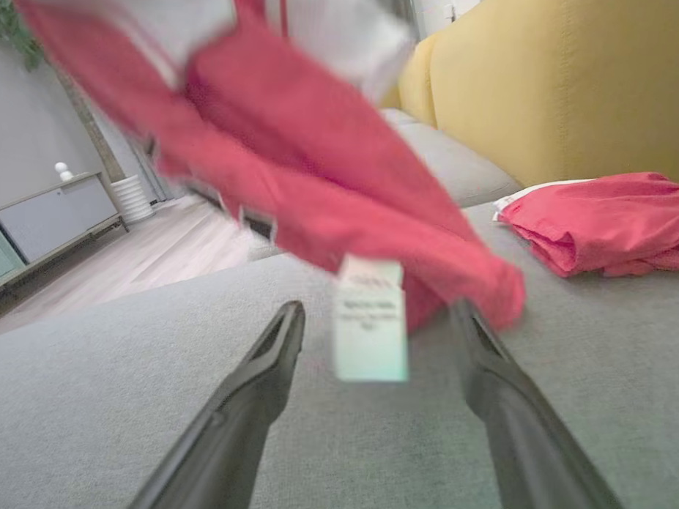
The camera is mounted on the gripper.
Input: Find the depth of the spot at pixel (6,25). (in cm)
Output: 260.7 centimetres from the camera.
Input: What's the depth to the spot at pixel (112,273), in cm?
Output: Maybe 207.1 centimetres.
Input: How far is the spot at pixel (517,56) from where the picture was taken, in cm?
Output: Looks like 62.5 centimetres.
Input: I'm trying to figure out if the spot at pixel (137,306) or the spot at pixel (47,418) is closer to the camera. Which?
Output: Pretty sure it's the spot at pixel (47,418).
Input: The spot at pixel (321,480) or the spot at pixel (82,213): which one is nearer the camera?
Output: The spot at pixel (321,480), it seems.
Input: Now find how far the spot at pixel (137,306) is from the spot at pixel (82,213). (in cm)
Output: About 264.1 centimetres apart.
